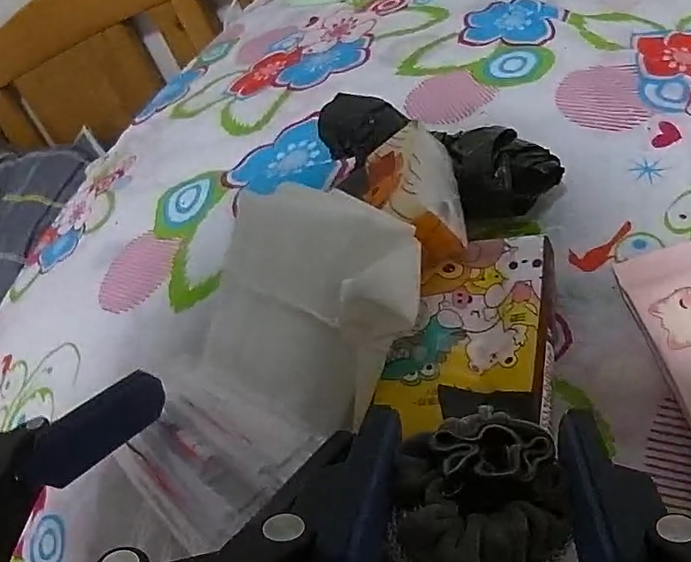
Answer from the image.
which one closer to camera, the spot at 476,452 or the spot at 511,261?
the spot at 476,452
How far back from the lens is the spot at 198,103 (inches)?
16.3 inches
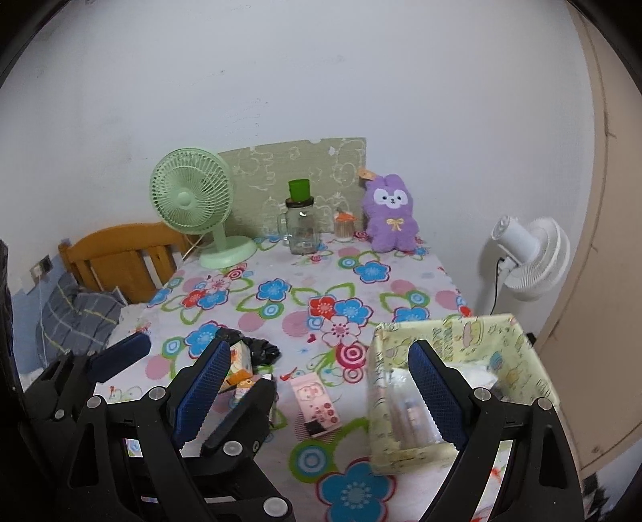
which one closer to camera, the spot at 284,129 or the spot at 498,357?
the spot at 498,357
How far back from the lens is the spot at 488,268 (inches)?
31.1 inches
